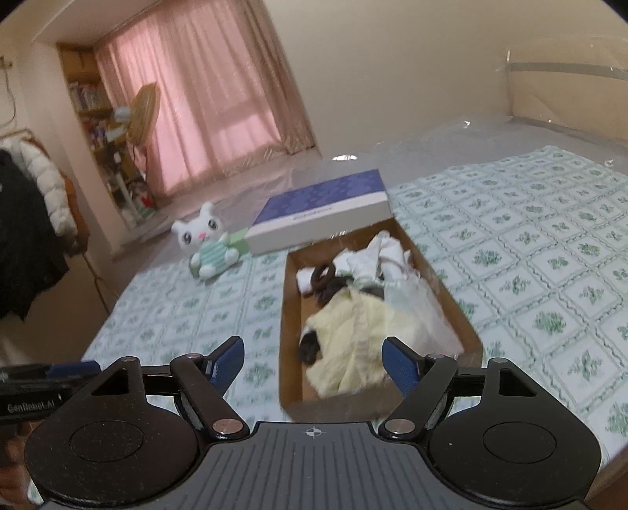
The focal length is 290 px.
Compared with point <529, 260>, is point <258, 226> farther from the camera?
A. No
B. Yes
Answer:
B
I need to know which of point <145, 197> and point <304, 222> is farther from the camera.
A. point <145, 197>
B. point <304, 222>
Answer:
A
How far away from the viewer does point <189, 126> sit?
A. 194 centimetres
B. 377 centimetres
Answer:
A
Estimate the distance between the camera and point <145, 110>.
A. 447 centimetres
B. 207 centimetres
C. 304 centimetres
D. 141 centimetres
Answer:
D
Straight-line distance, point <258, 226> to point <412, 156>?
A. 68 centimetres
B. 40 centimetres
C. 23 centimetres
Answer:
A
I want to know how far point <412, 156> is from the camera.
A. 218 centimetres
B. 103 centimetres
C. 48 centimetres
Answer:
B
